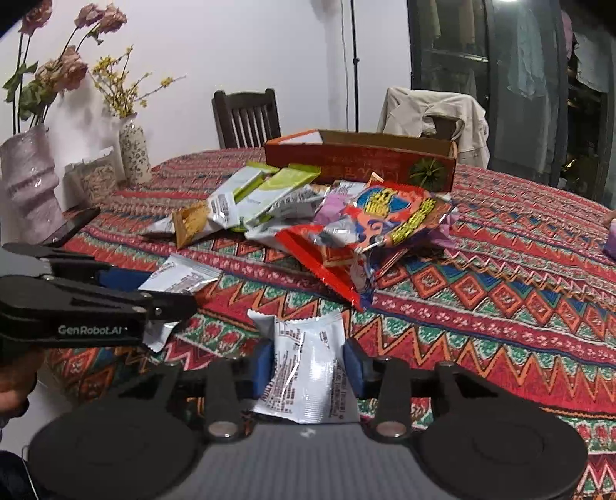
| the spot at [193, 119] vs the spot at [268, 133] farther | the spot at [268, 133] |
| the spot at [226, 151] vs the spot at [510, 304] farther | the spot at [226, 151] |
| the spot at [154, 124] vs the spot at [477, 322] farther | the spot at [154, 124] |
